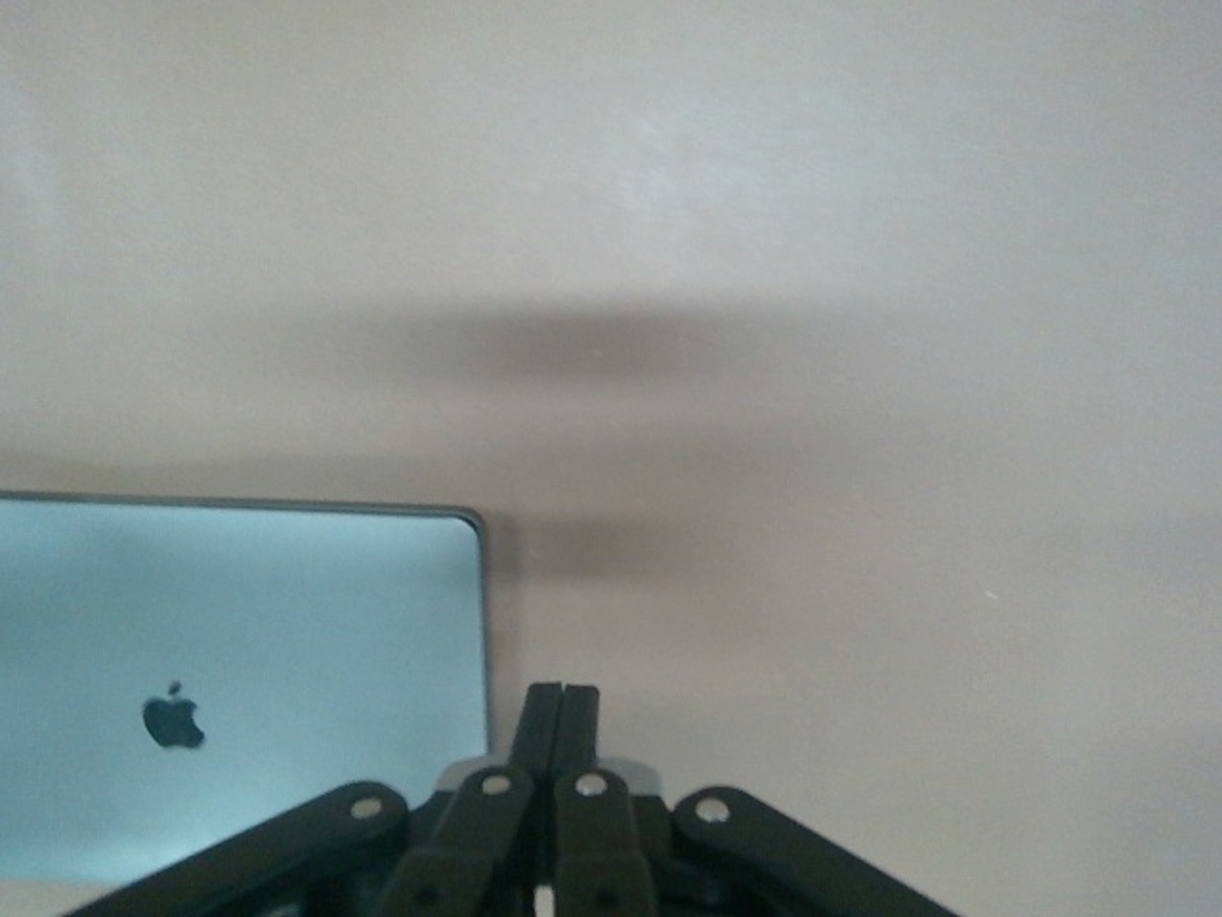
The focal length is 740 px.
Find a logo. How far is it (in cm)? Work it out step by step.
Pixel: (172, 726)
Edges: (157, 697), (191, 748)
Size in pixels = sqrt((191 - 157)**2 + (748 - 697)**2) = 61 px
Physical size ~ 3.0 cm
Distance from the camera = focal length * physical size / size in pixels = 740 * 3.0 / 61 = 36.4 cm
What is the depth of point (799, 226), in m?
0.290
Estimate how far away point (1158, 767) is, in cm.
34.7
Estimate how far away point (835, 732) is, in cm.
34.8
